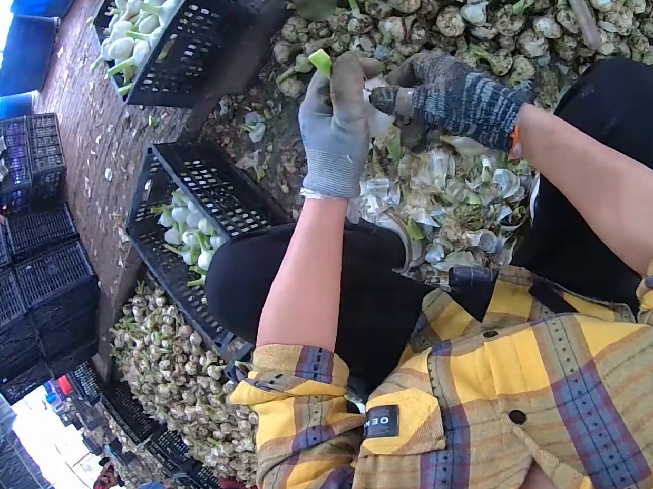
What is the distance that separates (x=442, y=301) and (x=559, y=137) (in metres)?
0.253

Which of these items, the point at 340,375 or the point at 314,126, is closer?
the point at 314,126

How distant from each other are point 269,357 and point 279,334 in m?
0.024

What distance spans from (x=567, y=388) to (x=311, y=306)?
22.4cm

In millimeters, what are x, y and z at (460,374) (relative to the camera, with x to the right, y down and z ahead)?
(105, 110, 238)

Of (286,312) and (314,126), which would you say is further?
(286,312)

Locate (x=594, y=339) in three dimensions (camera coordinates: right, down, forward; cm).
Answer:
(17.9, 7.3, 16.1)

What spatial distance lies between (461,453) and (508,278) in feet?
0.812

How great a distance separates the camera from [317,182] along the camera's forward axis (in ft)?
0.907

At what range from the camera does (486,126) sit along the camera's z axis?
0.210 m

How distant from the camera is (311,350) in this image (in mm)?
289

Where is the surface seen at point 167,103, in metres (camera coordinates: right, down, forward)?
(-0.450, -0.359, 0.745)

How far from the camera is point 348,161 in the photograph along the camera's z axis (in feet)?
0.852

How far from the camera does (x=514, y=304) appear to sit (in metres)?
0.303

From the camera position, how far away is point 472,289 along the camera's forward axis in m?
0.482

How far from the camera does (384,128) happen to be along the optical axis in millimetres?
281

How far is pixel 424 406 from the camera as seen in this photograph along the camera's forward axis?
0.212m

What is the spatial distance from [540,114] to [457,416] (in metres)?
0.238

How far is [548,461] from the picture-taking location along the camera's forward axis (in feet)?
0.390

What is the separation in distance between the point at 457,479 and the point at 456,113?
0.262 meters
